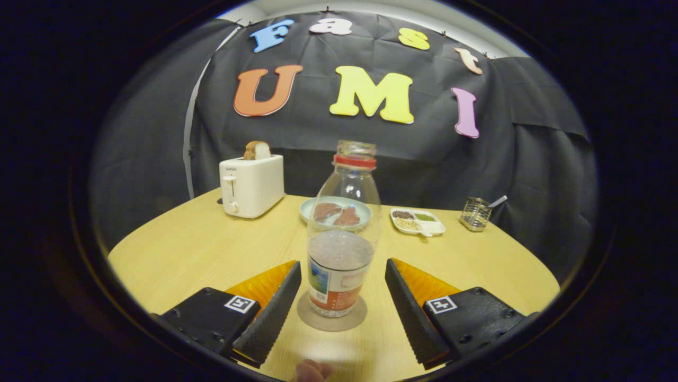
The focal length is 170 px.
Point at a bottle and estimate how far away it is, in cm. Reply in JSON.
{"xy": [345, 219], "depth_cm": 11.9}
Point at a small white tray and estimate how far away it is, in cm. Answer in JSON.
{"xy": [431, 227], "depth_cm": 42.3}
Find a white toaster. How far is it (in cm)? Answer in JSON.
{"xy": [252, 183], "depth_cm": 36.9}
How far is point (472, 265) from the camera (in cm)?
26.8
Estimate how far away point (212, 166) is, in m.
0.624
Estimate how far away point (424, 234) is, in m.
0.381
